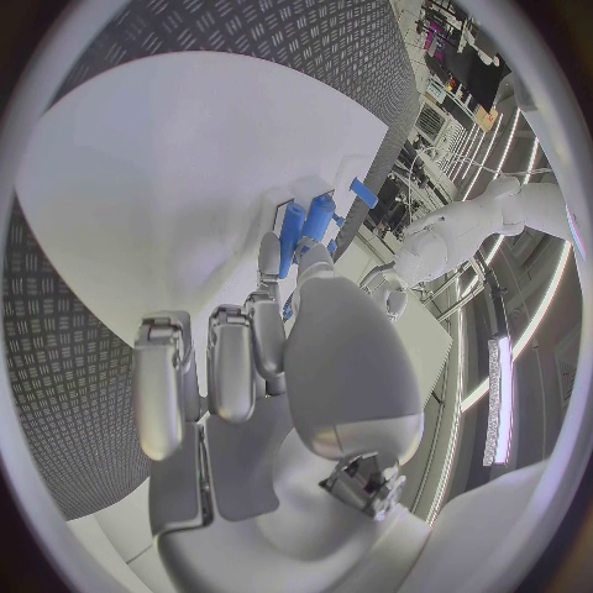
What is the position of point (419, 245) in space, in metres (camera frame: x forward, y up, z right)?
(0.276, 0.084, 0.267)

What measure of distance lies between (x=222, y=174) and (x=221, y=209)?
1.7 centimetres

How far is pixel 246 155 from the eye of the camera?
0.074m

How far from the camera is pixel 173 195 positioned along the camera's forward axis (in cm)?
5.7

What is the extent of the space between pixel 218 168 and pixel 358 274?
111.7 cm

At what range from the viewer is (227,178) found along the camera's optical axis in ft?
0.245

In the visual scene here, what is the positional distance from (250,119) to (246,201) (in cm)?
4.1

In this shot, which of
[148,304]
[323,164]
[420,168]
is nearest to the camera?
[148,304]

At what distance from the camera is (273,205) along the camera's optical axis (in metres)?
0.104

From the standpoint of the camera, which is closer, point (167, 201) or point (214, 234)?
point (167, 201)

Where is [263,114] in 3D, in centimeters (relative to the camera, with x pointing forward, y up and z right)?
(6.5, 7.4, -1.3)

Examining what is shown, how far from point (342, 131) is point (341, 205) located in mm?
127

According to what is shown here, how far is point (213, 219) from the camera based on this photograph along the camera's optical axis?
0.272 ft

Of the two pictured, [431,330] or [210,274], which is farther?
[431,330]

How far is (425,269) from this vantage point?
277 millimetres

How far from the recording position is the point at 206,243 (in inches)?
3.53

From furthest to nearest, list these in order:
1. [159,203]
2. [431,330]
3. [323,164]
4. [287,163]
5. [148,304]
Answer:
[431,330] > [323,164] > [287,163] > [148,304] > [159,203]

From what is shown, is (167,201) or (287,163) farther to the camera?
(287,163)

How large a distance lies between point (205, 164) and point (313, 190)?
9.0 centimetres

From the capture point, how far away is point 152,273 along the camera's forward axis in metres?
0.067

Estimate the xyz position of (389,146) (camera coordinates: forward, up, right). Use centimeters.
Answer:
(29.7, 29.1, 24.1)

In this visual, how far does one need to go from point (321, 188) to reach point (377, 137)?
0.178 m

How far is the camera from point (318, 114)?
89 millimetres
